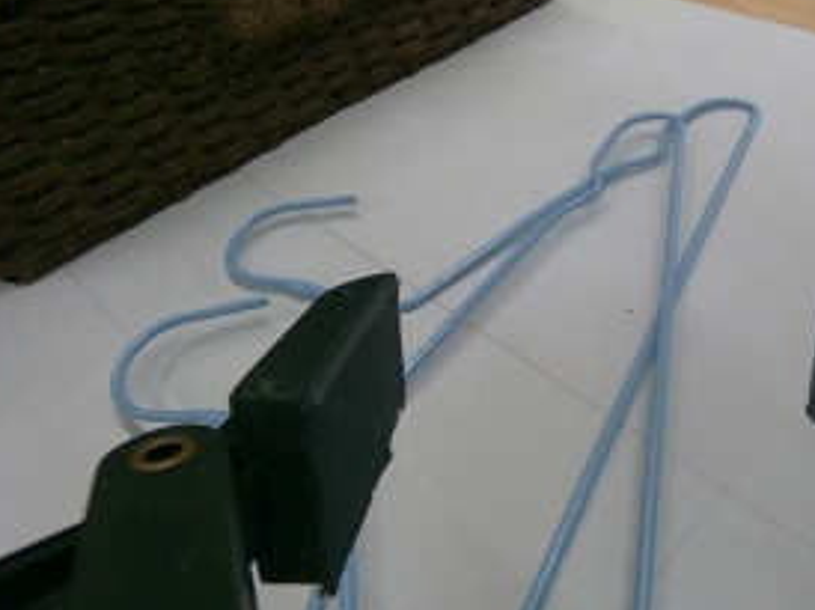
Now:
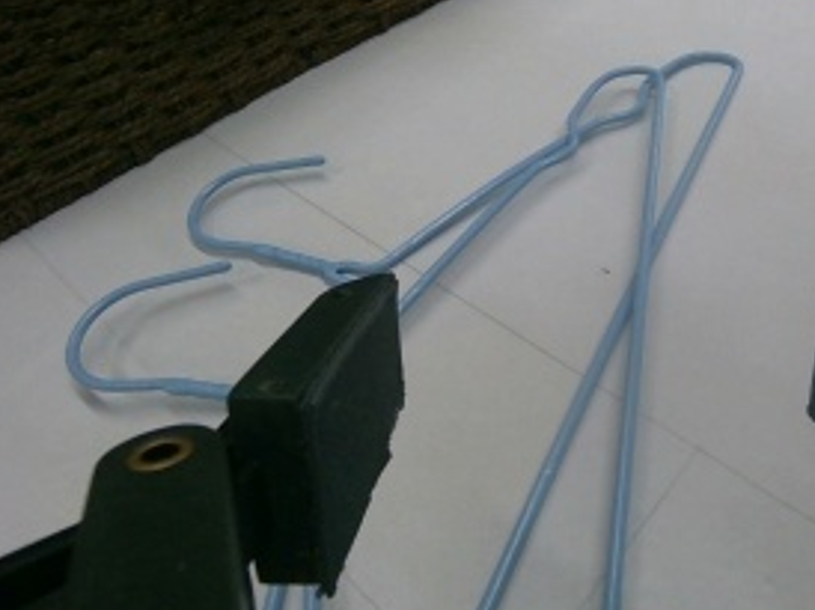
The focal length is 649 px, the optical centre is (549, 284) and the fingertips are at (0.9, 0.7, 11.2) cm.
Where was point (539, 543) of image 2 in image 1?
[567, 579]
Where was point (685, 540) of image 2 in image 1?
[710, 577]
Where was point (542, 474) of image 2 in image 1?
[570, 510]
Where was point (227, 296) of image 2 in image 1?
[263, 330]
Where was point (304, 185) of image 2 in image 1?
[337, 224]
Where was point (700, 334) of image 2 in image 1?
[722, 374]
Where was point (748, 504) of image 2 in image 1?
[771, 542]
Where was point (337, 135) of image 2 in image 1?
[369, 175]
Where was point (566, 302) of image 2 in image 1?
[592, 340]
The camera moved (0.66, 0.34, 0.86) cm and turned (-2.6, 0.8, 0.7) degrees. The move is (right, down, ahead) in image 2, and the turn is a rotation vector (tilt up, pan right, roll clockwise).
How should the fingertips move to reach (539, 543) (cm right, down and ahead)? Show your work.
Same point in image 1: (567, 579)
Lens distortion: small
Without the rotation = (567, 579) rotated by (2.6, -0.8, -0.7) degrees = (561, 544)
Shift in x = 561 − 539 = 22 px
Pixels from centre = 561 − 549 = 12 px
Depth = (focal length × move right − pixels from centre × move ahead) / shift = (649 × 0.66 − 12 × 0.86) / 22 = (428.34 − 10.32) / 22 = 418.02 / 22 = 19.0 cm
Right of the camera = (x − centre x) × depth / focal length = (539 − 549) × 19.0 / 649 = -0.3 cm
Down from the camera = (y − centre y) × depth / focal length = (543 − 284) × 19.0 / 649 = 7.6 cm
From the fingertips = (right, down, depth) − fingertips = (-0.3, 7.6, 19.0) − (0.9, 0.7, 11.2) = (-1.2, 6.9, 7.8) cm
Between the fingers? no
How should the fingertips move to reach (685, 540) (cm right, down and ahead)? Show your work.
Same point in image 1: (710, 577)
Lens distortion: small
Without the rotation = (710, 577) rotated by (2.6, -0.8, -0.7) degrees = (701, 539)
Shift in x = 701 − 685 = 16 px
Pixels from centre = 701 − 549 = 152 px
Depth = (focal length × move right − pixels from centre × move ahead) / shift = (649 × 0.66 − 152 × 0.86) / 16 = (428.34 − 130.72) / 16 = 297.62 / 16 = 18.6 cm
Right of the camera = (x − centre x) × depth / focal length = (685 − 549) × 18.6 / 649 = 3.9 cm
Down from the camera = (y − centre y) × depth / focal length = (540 − 284) × 18.6 / 649 = 7.3 cm
From the fingertips = (right, down, depth) − fingertips = (3.9, 7.3, 18.6) − (0.9, 0.7, 11.2) = (3.0, 6.6, 7.4) cm
Between the fingers? no
